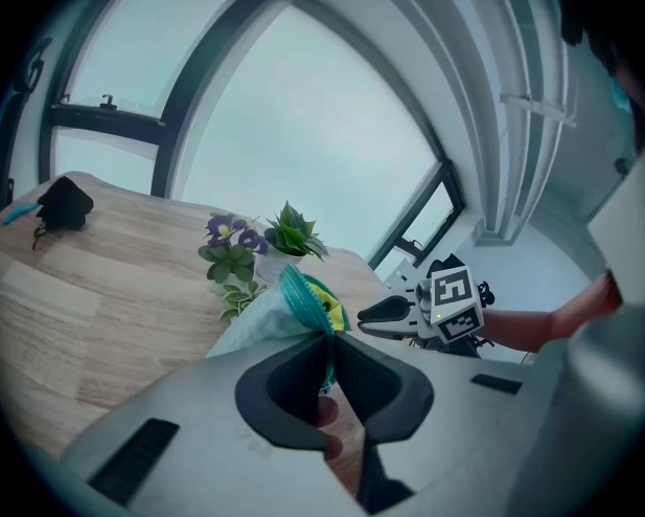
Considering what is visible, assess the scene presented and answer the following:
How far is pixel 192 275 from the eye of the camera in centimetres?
25.5

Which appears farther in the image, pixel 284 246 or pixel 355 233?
pixel 355 233

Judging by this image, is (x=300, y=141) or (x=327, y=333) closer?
(x=327, y=333)

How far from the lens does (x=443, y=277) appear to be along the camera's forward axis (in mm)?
199

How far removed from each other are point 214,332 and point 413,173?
4.975ft

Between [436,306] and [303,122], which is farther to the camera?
[303,122]

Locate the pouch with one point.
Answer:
(273,311)

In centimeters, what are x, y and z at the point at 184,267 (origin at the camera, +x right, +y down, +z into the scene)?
(-27.3, 1.9, 25.5)

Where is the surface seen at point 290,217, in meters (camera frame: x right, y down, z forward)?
(-0.072, -0.092, 0.341)

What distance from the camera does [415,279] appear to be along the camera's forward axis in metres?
1.048

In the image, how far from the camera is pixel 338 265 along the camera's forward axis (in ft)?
2.076

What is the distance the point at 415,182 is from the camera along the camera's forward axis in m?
1.161

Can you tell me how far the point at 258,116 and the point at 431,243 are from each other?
2216mm

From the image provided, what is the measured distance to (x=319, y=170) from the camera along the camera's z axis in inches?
33.50

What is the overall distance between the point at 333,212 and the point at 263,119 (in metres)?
0.707

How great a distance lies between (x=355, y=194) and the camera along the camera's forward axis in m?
1.048

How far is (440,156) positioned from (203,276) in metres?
1.688

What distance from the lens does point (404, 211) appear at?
1.306 metres
